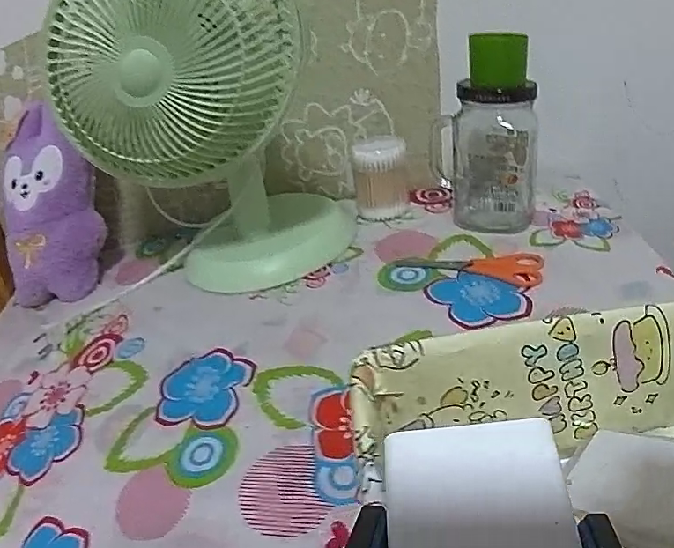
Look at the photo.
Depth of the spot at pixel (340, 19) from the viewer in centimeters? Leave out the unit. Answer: 53.6
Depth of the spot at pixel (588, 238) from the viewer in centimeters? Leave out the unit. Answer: 47.1
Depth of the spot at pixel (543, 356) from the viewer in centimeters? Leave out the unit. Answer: 21.5
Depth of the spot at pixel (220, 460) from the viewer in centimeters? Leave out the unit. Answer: 31.3
